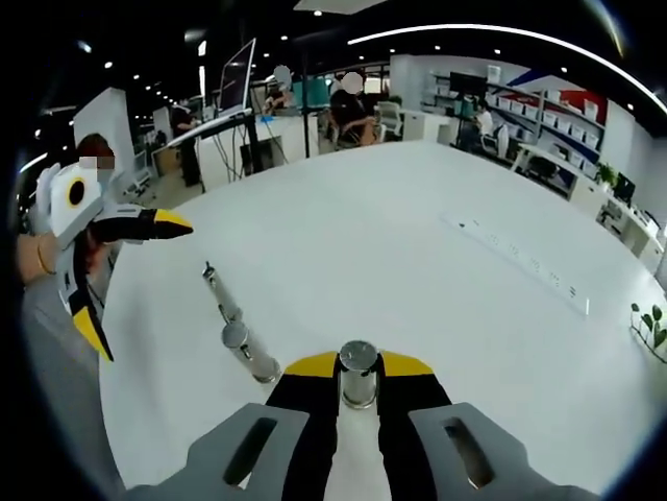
[request] the camera and the end metal pin at (356, 385) more than 10 inches apart? Reply YES or NO.
[reply] NO
